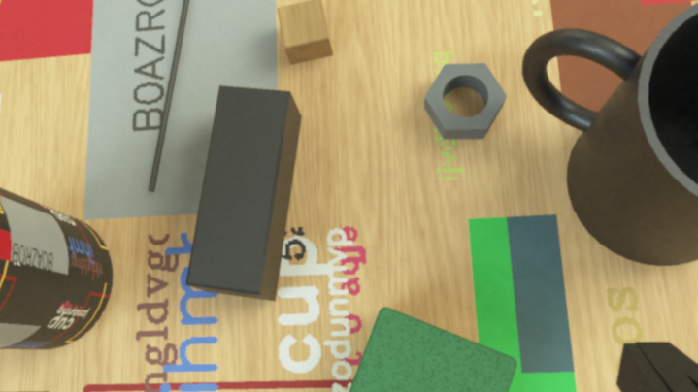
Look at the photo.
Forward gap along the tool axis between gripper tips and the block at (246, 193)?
Estimated 213 millimetres.
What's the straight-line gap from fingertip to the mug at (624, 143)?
193 millimetres, roughly.
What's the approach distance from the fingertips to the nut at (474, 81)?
Approx. 259 millimetres.
